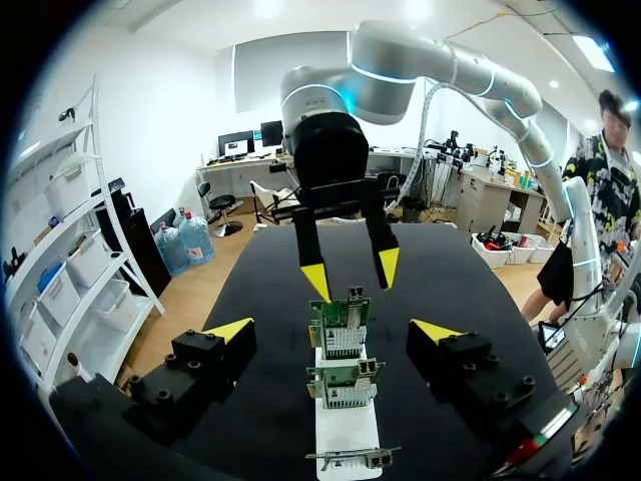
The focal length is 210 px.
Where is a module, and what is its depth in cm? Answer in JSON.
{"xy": [339, 330], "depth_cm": 23.7}
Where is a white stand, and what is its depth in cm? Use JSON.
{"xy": [333, 426], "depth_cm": 20.2}
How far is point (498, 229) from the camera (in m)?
1.639
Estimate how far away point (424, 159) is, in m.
2.327
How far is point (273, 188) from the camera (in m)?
2.929
